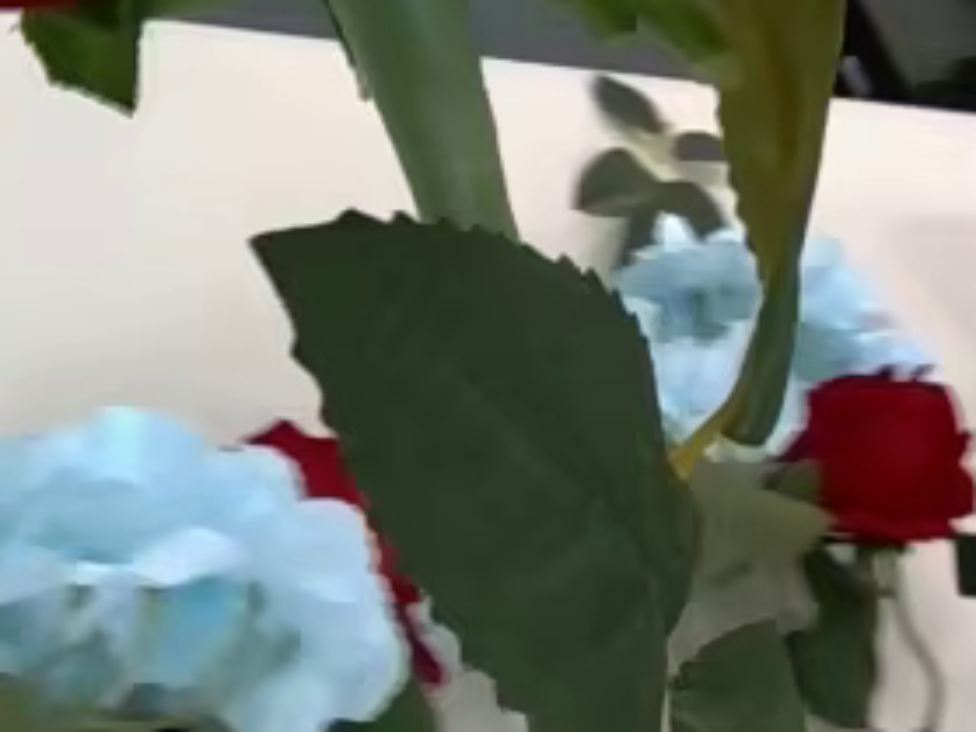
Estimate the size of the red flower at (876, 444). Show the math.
True size: about 6.3 cm
Endpoints: (865, 378), (893, 544)
Size in pixels = sqrt((893 - 865)^2 + (544 - 378)^2) = 168 px
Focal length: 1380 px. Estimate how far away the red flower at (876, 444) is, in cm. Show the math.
Distance = focal length * true size / size in pixels = 1380 * 6.3 / 168 = 51.8 cm
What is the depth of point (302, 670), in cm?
33.1
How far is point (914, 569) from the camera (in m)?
0.635
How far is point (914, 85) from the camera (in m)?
2.247
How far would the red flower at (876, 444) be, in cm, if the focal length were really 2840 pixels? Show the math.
Distance = focal length * true size / size in pixels = 2840 * 6.3 / 168 = 106.5 cm
